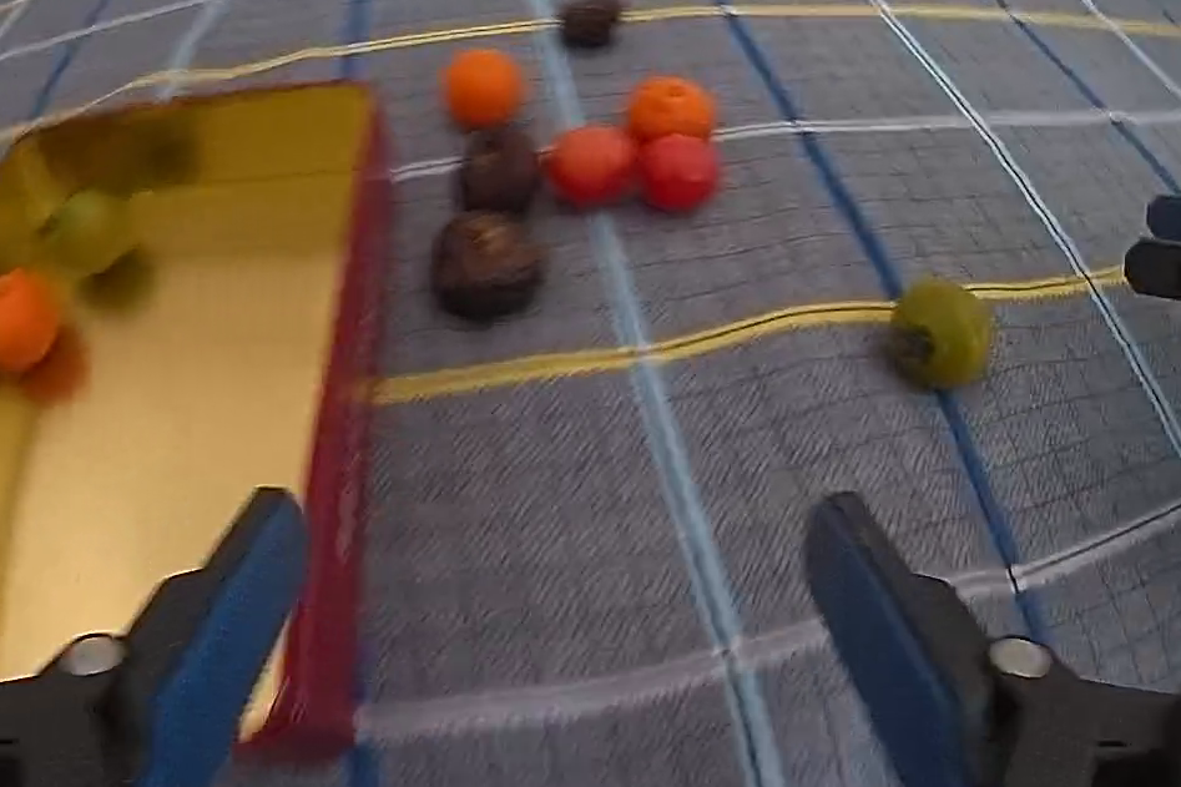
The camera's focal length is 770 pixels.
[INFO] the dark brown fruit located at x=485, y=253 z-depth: 0.26 m
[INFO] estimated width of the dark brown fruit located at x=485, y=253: 0.04 m
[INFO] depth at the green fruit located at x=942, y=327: 0.23 m
